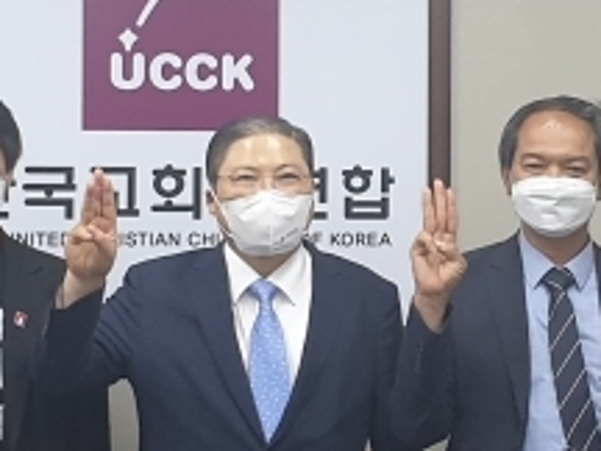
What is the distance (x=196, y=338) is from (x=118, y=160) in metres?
0.88

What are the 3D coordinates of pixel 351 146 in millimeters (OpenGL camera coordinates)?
(129, 201, -3704)

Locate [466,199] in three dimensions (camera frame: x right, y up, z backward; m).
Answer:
(0.42, 0.07, -3.77)

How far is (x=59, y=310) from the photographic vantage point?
2715 mm

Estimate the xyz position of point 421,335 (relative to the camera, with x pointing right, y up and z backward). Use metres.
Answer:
(0.23, -0.21, -2.75)

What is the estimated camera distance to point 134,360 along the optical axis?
2935mm

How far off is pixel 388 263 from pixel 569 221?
0.80 meters

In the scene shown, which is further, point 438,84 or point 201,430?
point 438,84

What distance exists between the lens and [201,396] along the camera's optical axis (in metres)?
2.87

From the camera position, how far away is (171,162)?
3669 millimetres

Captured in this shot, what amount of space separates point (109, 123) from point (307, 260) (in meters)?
0.86

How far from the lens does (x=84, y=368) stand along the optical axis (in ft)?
9.15

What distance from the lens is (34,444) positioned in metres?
2.89

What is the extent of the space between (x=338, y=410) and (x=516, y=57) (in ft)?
4.26

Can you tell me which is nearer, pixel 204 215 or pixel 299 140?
pixel 299 140

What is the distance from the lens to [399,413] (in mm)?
2801

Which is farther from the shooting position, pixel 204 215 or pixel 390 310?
pixel 204 215

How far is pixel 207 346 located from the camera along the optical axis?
289 centimetres

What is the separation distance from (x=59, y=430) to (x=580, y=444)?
1040 millimetres

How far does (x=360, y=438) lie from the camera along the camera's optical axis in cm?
293

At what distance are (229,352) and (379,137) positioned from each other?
102 cm
